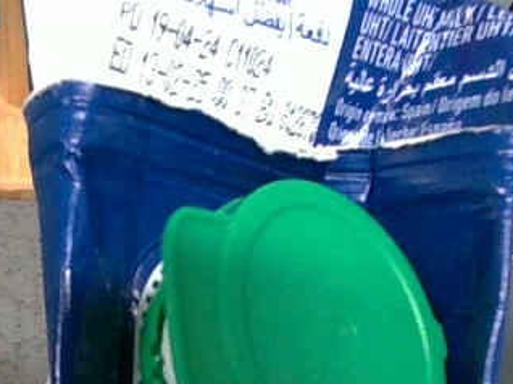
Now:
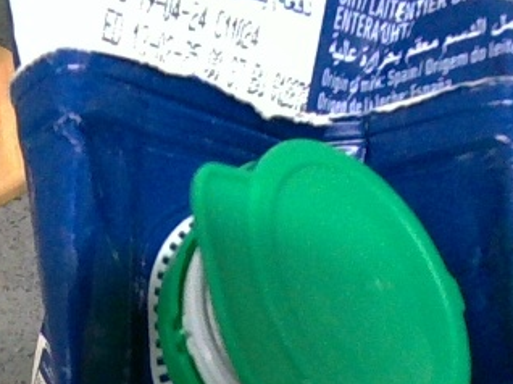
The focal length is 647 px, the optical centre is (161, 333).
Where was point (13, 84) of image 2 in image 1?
moved
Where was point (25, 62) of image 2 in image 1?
moved
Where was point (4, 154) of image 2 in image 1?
hidden
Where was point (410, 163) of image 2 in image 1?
moved
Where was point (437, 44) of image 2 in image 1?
moved
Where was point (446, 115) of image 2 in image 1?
moved
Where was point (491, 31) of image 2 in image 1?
moved
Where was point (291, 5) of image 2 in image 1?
moved
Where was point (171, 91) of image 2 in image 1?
moved
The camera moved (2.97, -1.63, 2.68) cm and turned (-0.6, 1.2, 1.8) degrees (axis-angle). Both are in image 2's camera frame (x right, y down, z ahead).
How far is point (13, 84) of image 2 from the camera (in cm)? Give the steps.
In image 1: it moved, so can't triangulate
Estimated depth ~ 6.2 cm
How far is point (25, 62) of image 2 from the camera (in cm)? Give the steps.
In image 1: it moved, so can't triangulate
Estimated depth ~ 6.1 cm
